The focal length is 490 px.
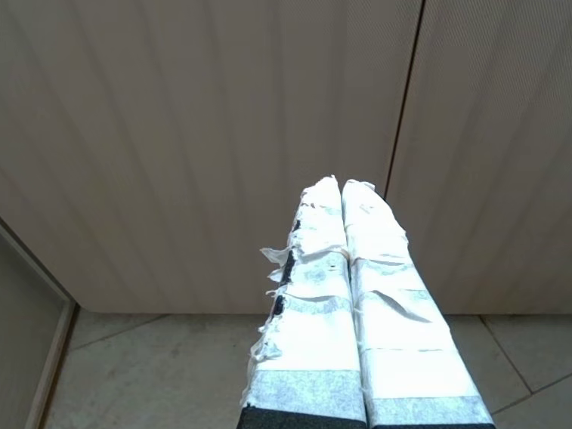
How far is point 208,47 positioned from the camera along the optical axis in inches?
14.20

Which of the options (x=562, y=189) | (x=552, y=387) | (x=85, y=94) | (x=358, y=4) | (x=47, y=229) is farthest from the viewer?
(x=552, y=387)

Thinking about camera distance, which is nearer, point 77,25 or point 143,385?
point 77,25

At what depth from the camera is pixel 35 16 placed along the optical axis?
13.62 inches

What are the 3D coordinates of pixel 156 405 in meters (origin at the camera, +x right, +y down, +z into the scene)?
(-0.192, 0.285, 0.726)

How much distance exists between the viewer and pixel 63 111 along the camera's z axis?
41.7cm

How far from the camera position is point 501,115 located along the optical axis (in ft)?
1.330

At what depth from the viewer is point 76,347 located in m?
0.787

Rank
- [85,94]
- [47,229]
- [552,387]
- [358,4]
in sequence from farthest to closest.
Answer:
[552,387]
[47,229]
[85,94]
[358,4]

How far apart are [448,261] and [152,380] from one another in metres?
0.474

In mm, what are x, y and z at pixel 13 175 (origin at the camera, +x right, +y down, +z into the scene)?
(-268, -38, 490)

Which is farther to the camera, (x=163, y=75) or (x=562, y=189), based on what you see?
(x=562, y=189)

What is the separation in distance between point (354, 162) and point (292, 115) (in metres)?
0.082

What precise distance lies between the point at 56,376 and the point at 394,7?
2.338ft

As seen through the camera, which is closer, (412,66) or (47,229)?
(412,66)

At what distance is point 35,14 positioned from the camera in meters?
0.345

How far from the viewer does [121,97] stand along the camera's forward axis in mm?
403

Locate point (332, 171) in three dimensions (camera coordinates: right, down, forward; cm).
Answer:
(4.5, -4.1, 47.0)

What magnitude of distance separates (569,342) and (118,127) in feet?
2.400

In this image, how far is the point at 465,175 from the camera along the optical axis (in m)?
0.469

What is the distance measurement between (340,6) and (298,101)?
0.088m

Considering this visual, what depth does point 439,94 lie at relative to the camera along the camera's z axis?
389 mm

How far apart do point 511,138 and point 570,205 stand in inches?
5.58
